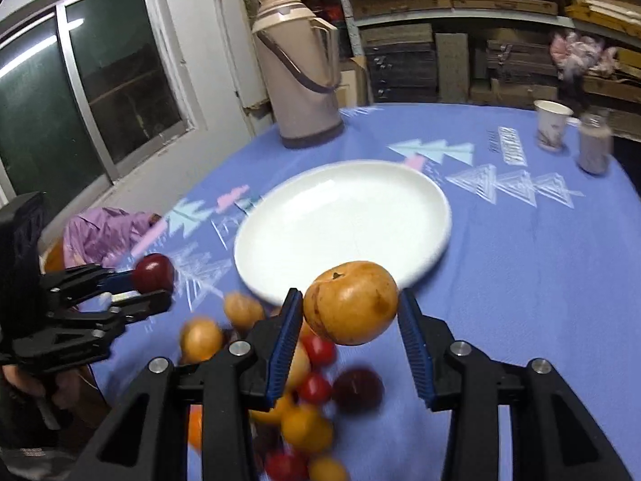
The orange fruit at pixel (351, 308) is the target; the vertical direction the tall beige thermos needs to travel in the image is down.
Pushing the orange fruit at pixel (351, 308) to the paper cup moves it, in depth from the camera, farther
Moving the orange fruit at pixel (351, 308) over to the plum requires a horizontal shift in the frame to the left.
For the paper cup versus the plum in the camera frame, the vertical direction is up.
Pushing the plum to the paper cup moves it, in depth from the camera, farther
